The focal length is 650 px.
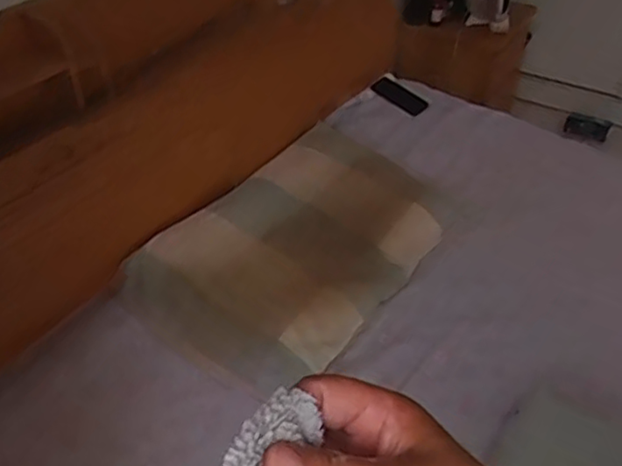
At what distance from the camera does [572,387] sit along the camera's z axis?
1070 mm

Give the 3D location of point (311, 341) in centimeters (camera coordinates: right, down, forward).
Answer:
(0.1, 18.7, 111.6)

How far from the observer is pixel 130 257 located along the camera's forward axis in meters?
1.15

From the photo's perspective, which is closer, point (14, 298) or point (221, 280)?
point (14, 298)

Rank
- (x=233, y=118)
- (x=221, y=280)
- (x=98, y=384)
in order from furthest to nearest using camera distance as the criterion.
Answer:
(x=233, y=118) > (x=221, y=280) > (x=98, y=384)

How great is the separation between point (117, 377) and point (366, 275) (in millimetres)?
479

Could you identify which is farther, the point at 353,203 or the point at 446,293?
the point at 353,203

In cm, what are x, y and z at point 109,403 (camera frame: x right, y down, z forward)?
(-31.0, 26.1, 99.0)

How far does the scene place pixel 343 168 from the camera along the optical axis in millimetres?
1392

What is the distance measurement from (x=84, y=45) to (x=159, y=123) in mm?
201

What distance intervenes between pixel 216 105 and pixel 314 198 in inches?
11.40

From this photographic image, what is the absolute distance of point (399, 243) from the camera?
1386 millimetres

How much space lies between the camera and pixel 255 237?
46.45 inches

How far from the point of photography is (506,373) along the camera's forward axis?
1132 mm

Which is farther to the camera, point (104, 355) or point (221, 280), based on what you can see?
point (221, 280)

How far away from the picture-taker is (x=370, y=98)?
5.556ft

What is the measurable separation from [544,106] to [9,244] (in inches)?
82.41

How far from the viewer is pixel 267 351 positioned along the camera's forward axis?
42.86 inches

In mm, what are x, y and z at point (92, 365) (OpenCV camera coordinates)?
(-348, 211, 1027)

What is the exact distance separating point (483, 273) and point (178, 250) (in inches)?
22.57

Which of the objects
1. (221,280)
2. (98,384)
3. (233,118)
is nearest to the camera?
(98,384)

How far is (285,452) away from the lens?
24.3 cm

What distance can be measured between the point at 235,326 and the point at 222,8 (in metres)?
0.64
